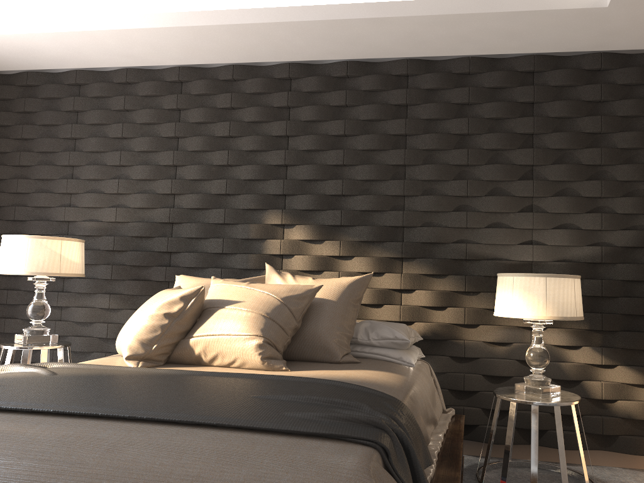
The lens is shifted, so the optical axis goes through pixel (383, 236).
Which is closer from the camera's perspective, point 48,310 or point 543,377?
point 543,377

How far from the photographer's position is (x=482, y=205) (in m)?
3.45

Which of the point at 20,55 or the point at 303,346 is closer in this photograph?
the point at 303,346

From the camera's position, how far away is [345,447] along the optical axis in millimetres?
1531

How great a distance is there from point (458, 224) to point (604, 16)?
1.41 m

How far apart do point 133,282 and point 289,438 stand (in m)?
2.64

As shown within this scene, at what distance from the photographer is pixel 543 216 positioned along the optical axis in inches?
133

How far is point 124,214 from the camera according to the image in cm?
382

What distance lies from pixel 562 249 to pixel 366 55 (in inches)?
68.8

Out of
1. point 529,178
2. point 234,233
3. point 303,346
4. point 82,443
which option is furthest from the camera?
point 234,233

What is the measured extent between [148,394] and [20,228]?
9.41 feet

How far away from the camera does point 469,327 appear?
341cm

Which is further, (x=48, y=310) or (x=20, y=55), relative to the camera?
(x=20, y=55)

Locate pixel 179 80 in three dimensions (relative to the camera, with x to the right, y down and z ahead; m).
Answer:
(-1.41, -1.09, 3.85)

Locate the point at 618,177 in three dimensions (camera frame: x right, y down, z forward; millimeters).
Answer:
(1421, -352, 3336)

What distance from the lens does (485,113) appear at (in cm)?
350

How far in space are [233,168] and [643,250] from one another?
8.74ft

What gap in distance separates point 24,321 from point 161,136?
163cm

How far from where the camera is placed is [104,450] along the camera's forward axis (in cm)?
148

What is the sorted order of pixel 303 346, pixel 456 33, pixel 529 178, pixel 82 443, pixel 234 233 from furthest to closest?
pixel 234 233 > pixel 529 178 > pixel 456 33 > pixel 303 346 > pixel 82 443

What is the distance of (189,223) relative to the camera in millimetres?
3737

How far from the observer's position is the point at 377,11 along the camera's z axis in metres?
3.08

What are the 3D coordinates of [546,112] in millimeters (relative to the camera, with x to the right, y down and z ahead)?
(1022, -767, 3447)
